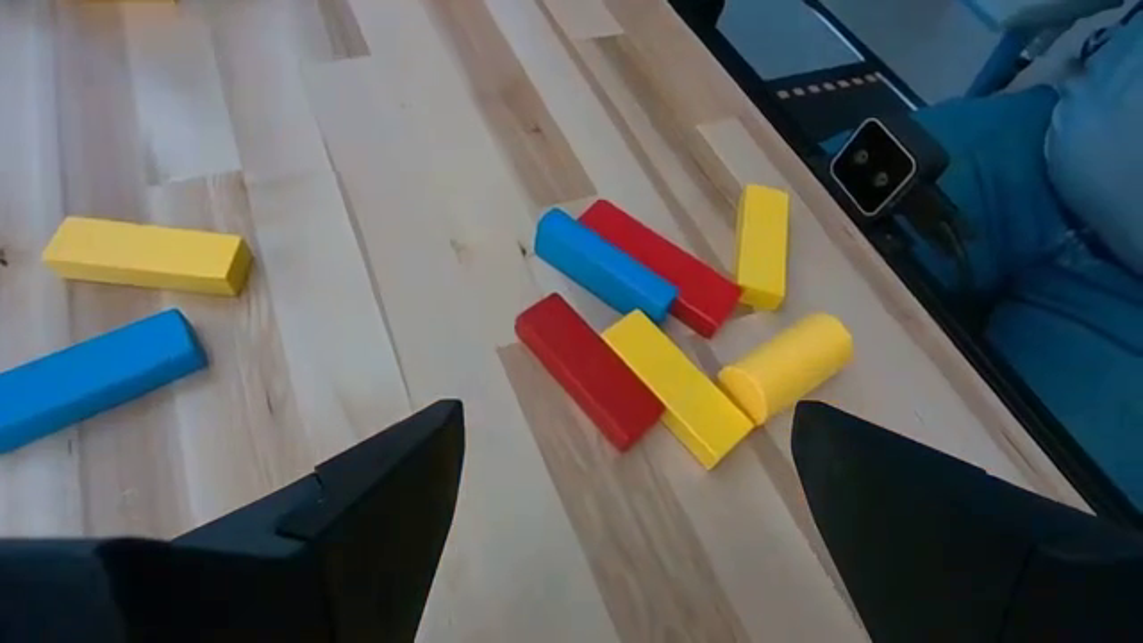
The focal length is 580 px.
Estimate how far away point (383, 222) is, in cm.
29.5
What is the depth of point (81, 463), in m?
0.22
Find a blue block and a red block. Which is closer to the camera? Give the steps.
Blue block: at (65, 386), depth ≈ 21.5 cm
Red block: at (613, 395), depth ≈ 24.9 cm
Depths: 21.5 < 24.9
Closer: blue block
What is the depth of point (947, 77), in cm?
182.8
